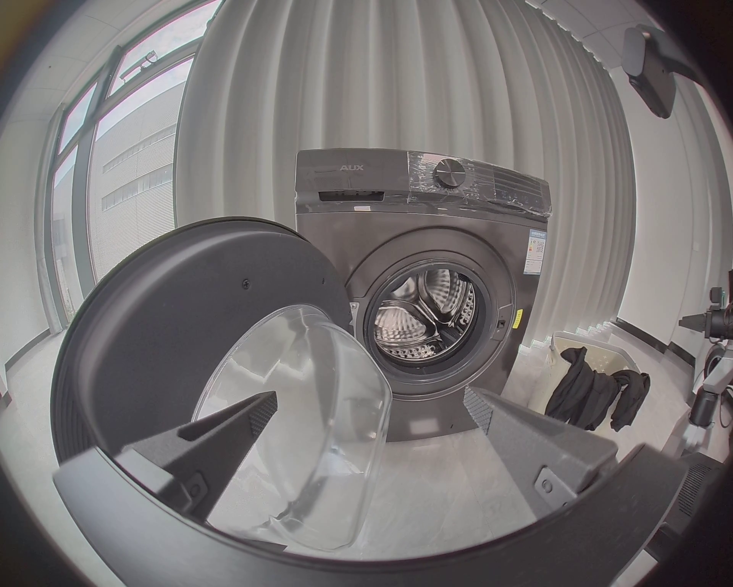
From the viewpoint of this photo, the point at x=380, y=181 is 0.330 meters away.
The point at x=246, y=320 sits 0.137 meters from the camera.
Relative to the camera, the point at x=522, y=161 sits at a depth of 0.729 meters.
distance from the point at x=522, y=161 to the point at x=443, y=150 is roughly 0.470 meters
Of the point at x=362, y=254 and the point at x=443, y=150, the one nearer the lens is the point at x=362, y=254.
